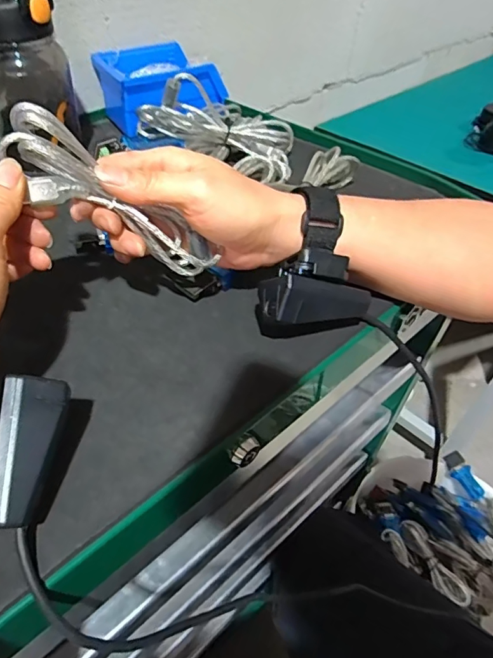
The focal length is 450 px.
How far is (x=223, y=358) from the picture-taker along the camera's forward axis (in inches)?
11.80

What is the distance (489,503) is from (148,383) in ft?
2.667

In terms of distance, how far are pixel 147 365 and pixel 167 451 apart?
2.64 inches

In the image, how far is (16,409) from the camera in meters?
0.198

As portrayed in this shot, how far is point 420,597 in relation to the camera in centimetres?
58.7

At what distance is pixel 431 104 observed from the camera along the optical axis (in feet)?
3.426

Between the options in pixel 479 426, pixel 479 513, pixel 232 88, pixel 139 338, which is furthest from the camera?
pixel 479 426

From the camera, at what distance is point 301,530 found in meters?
0.642

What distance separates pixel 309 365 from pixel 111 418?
0.434 feet

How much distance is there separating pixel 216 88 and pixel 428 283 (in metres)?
0.382

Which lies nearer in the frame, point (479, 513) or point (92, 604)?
point (92, 604)

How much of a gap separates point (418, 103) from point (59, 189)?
3.292 feet

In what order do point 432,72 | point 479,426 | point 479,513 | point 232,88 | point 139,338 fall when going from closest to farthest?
point 139,338
point 232,88
point 479,513
point 432,72
point 479,426

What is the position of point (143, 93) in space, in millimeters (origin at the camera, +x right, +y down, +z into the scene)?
(-122, -265, 512)

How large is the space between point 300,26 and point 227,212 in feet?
2.250

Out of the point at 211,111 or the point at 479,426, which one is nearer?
the point at 211,111

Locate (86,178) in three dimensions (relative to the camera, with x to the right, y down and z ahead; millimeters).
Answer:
(-94, -86, 255)

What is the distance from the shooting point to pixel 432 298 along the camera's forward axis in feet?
1.118

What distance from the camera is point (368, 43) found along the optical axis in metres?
0.939

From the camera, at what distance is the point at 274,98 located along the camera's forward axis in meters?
0.832

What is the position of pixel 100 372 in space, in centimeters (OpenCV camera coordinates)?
(-9.7, 2.9, 28.2)

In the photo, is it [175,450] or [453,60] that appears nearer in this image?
[175,450]

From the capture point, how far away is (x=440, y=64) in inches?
45.74
